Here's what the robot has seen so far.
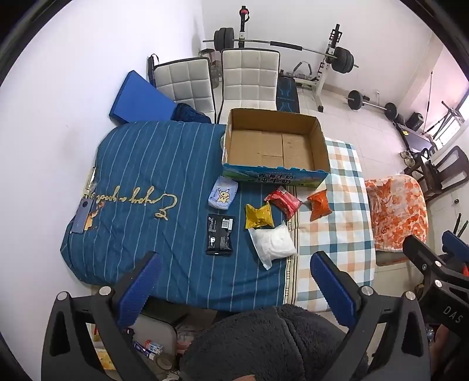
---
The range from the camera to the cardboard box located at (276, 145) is 65.5 centimetres.
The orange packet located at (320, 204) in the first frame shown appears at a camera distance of 52.5 centimetres.
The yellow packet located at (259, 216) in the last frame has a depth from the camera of 52.3 centimetres.
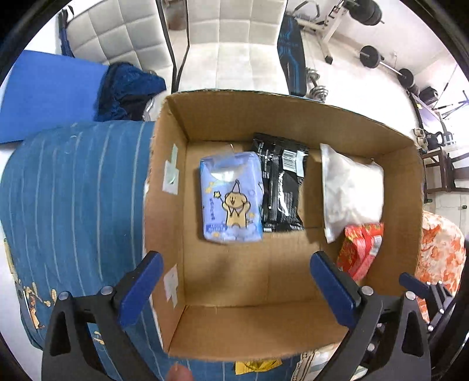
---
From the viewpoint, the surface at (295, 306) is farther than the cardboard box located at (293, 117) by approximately 5.2 centimetres.
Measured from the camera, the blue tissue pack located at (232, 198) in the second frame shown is 19.4 centimetres away.
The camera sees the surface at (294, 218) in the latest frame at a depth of 21.7 centimetres.
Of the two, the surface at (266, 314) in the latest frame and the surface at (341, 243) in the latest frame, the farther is the surface at (341, 243) in the latest frame.
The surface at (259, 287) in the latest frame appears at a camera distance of 23.4 centimetres.
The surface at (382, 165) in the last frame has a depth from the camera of 22.9 centimetres.
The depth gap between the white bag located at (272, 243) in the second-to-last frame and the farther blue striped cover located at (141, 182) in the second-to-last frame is 12.2 centimetres.
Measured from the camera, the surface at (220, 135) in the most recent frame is 21.6 centimetres away.
